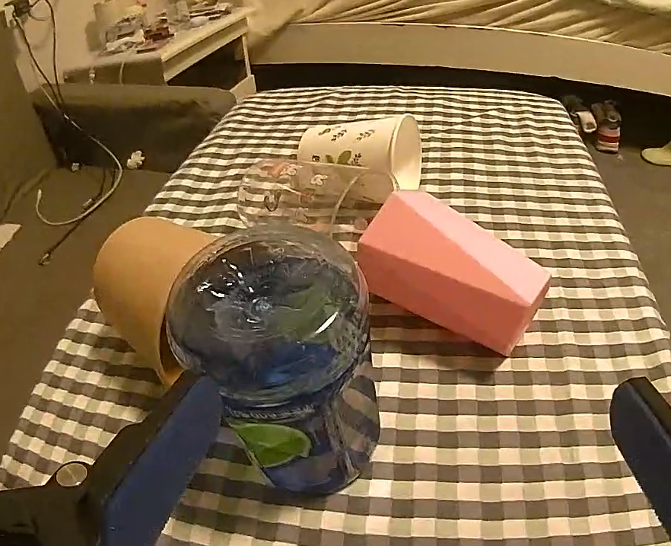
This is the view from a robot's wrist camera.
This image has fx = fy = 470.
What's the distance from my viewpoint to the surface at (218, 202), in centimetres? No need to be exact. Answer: around 38 centimetres
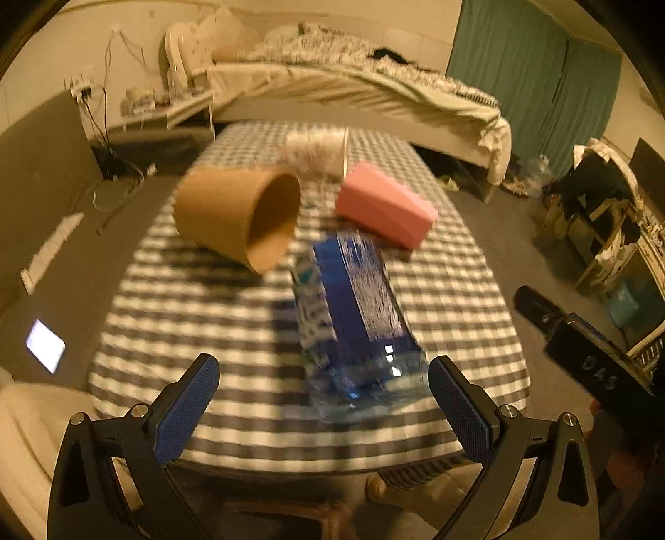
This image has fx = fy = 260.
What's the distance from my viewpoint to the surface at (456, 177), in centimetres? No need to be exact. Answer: around 149 centimetres
